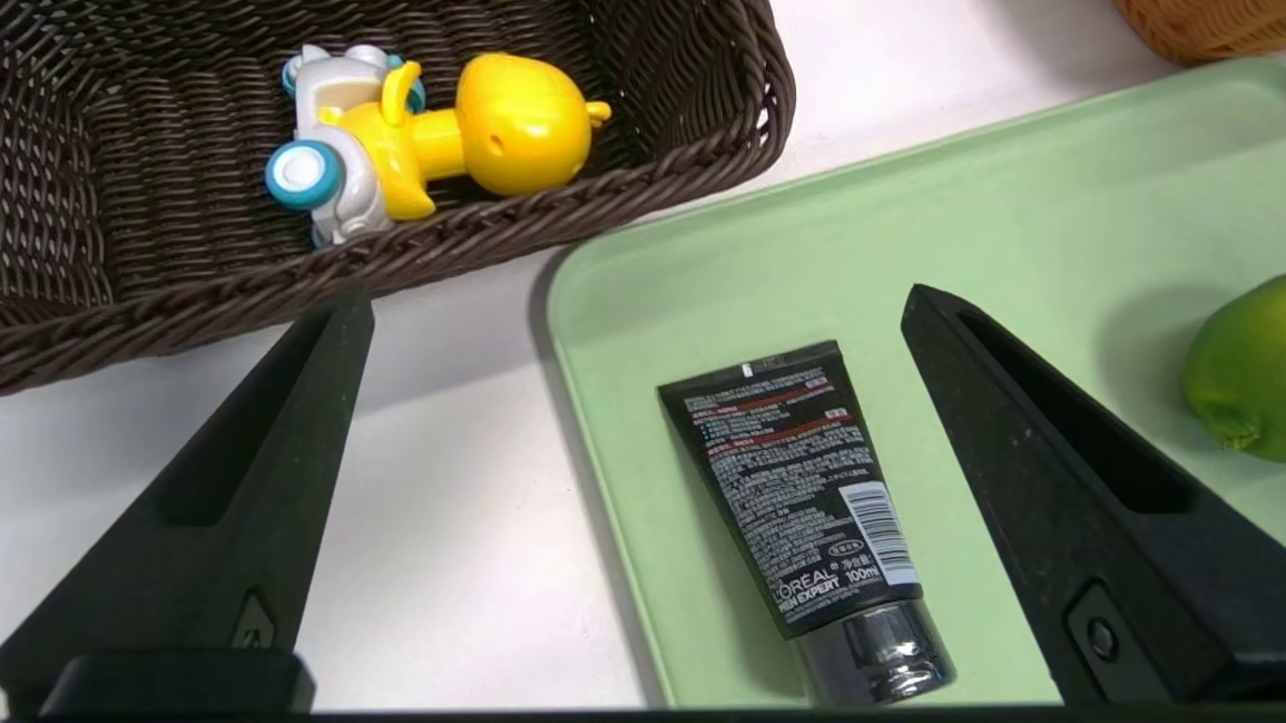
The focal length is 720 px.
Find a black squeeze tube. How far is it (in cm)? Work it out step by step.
Location: (765, 414)
Opposite edges: (747, 556), (891, 504)
Size in the image = √((891 − 747)² + (556 − 504)²) = 153 px
True size ≈ 5.4 cm
Distance = focal length × true size / size in the image = 720 × 5.4 / 153 = 25.4 cm
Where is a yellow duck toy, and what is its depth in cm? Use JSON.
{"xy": [508, 139], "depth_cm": 26.5}
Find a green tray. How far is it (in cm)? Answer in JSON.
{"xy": [1097, 214], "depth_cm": 32.3}
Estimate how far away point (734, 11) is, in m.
0.237
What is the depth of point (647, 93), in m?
0.306
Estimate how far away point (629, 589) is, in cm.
27.2
